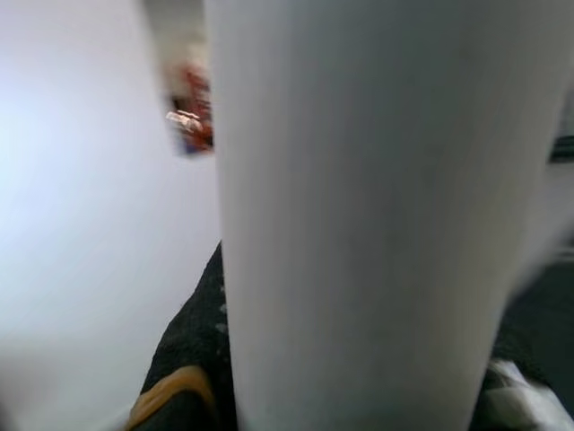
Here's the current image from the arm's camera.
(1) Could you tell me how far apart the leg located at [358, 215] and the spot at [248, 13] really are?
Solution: 31 millimeters
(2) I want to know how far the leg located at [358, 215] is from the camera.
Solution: 51 millimeters
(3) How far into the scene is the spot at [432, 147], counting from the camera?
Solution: 47 millimeters
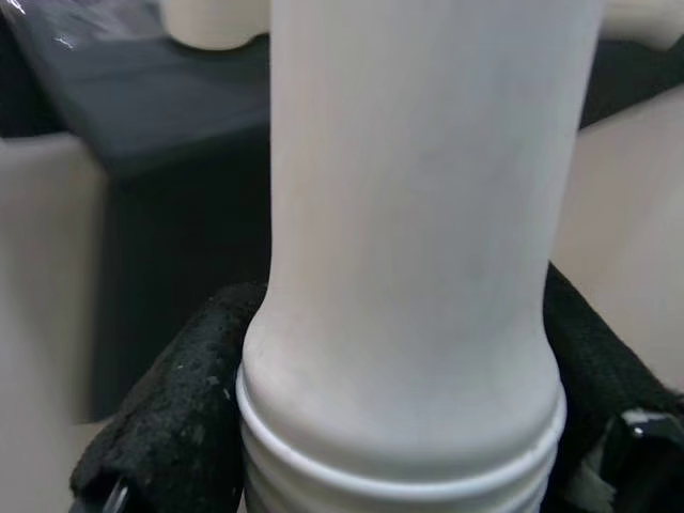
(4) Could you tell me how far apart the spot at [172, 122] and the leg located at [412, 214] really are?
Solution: 188 millimeters
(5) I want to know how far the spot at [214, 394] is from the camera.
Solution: 59 millimeters
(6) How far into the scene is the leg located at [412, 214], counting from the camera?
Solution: 54 millimeters
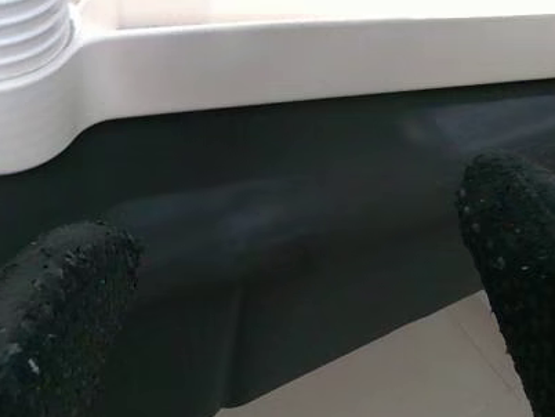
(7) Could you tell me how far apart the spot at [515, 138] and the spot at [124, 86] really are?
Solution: 160 millimeters
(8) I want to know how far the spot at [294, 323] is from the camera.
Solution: 208 millimeters
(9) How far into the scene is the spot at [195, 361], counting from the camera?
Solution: 188 millimeters
